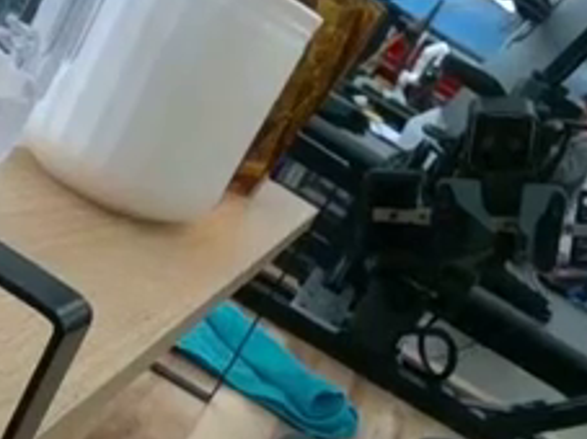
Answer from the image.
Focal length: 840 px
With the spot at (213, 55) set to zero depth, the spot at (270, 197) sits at 18.8 cm.
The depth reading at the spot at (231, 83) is 29.6 cm.
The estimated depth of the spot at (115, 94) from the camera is 29.1 cm.
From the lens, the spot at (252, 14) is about 28.8 cm away.
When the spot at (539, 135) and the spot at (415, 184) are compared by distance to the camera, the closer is the spot at (539, 135).
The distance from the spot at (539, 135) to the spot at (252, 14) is 41.0 cm.
